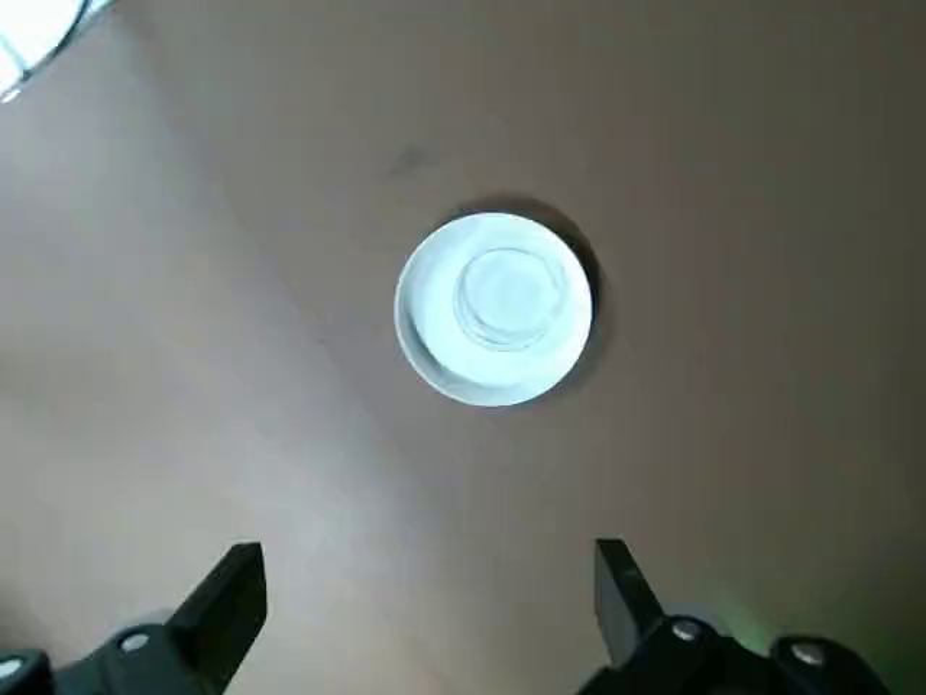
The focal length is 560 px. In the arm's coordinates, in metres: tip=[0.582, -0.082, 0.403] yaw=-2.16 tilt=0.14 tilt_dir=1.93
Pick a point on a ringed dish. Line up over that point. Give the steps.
Ringed dish: at (495, 307)
Going straight down, the gripper lands at: (490, 314)
Offset right in the picture ≈ 0.006 m
Offset up in the picture ≈ 0.006 m
Picture right, in the arm's axes = (cos(yaw), sin(yaw)) = (cos(-2.16), sin(-2.16)) = (-0.556, -0.831)
Picture up, in the arm's axes = (-sin(yaw), cos(yaw)) = (0.831, -0.556)
Move = offset right * picture right + offset up * picture up = 0.006 * (-0.556, -0.831) + 0.006 * (0.831, -0.556) = (0.002, -0.008) m
Goal = tip + move = (0.582, -0.082) + (0.002, -0.008) = (0.584, -0.090) m
Distance to move = sqrt(0.002^2 + (-0.008)^2) = 0.008 m
Lined up before the move (within 0.02 m)? 0.008 < 0.02, so yes
